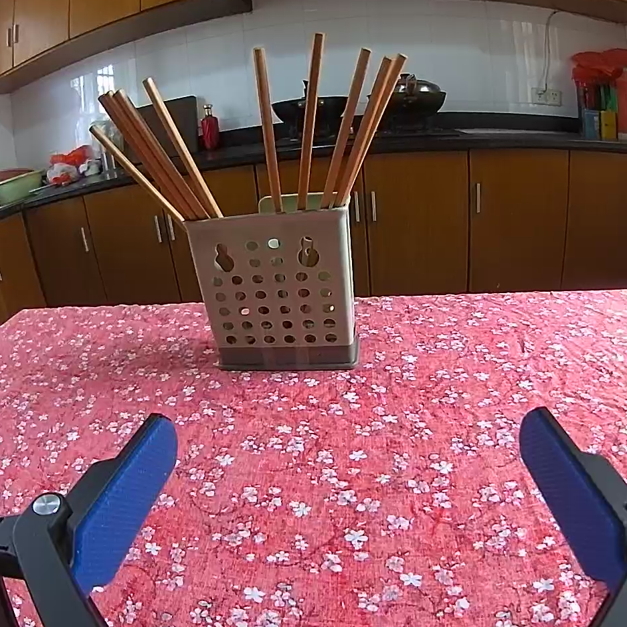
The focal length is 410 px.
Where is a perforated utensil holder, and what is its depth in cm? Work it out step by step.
Location: (277, 280)
Edges: (203, 298), (353, 286)
Span in pixels = sqrt((353 - 203)^2 + (298 - 286)^2) = 150 px
Physical span ≈ 12.9 cm
Distance = focal length * physical span / span in pixels = 410 * 12.9 / 150 = 35.3 cm
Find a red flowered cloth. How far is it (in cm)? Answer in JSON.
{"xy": [351, 551], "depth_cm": 19.2}
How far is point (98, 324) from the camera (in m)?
0.47
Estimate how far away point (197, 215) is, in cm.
30.7
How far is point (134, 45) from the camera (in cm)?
164.9
